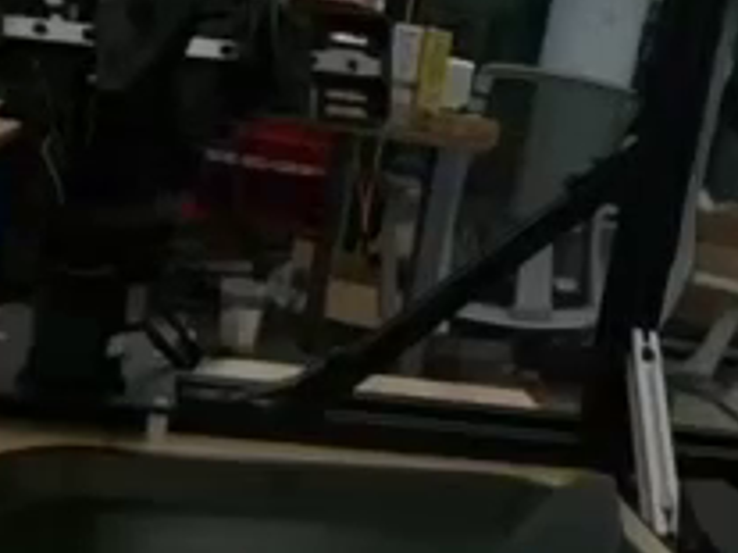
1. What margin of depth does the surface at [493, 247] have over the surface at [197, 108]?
Depth difference is 19.9cm.
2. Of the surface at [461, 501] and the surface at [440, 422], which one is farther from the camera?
I think the surface at [440, 422].
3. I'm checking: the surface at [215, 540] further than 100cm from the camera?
no
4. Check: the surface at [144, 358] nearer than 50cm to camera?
no
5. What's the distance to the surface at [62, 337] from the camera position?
Depth: 75.3cm.
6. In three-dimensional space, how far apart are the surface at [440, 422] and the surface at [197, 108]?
31.7cm or so.
